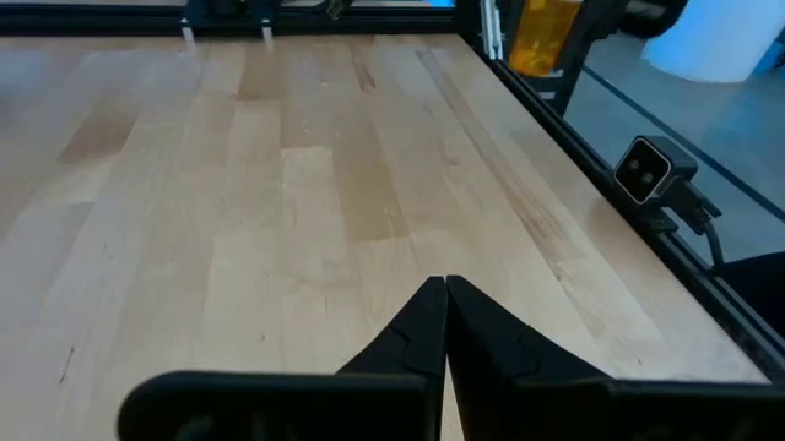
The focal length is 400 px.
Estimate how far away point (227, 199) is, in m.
0.32
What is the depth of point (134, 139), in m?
0.37
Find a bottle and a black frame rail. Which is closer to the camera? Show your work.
Bottle: at (537, 43), depth ≈ 32.5 cm
Black frame rail: at (729, 306), depth ≈ 27.0 cm
Compare the depths: 27.0 < 32.5
Answer: black frame rail
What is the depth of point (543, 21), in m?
0.31
